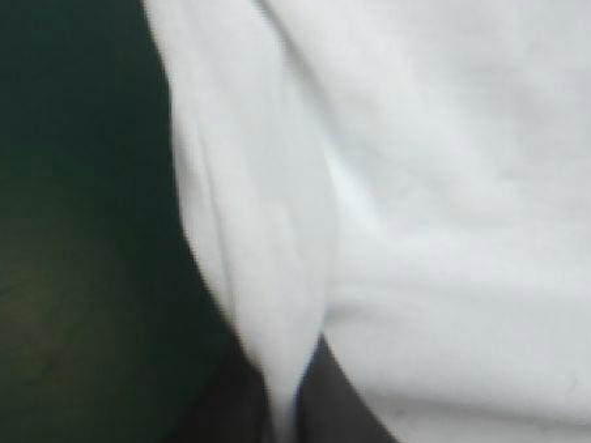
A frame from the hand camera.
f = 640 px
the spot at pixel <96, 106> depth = 0.172 m.
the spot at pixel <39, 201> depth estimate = 0.177 m.
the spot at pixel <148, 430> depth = 0.190 m.
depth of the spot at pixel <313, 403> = 0.090 m.
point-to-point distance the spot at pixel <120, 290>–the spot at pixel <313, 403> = 0.106 m.
